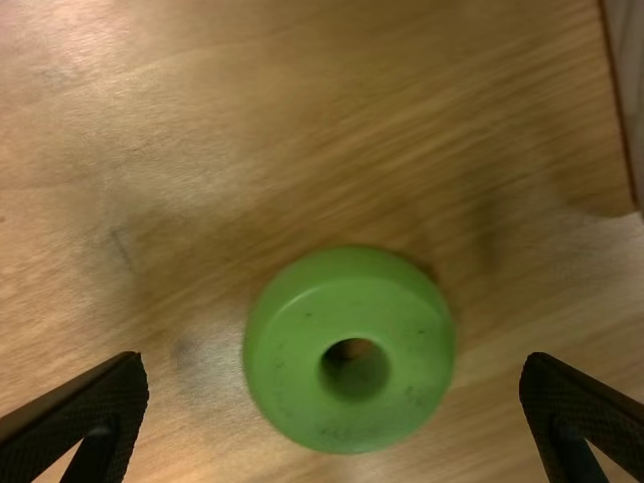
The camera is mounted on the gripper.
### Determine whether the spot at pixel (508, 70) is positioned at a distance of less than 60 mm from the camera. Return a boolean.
false

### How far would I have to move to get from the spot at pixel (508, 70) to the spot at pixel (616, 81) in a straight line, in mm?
29

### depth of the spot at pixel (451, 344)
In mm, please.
95

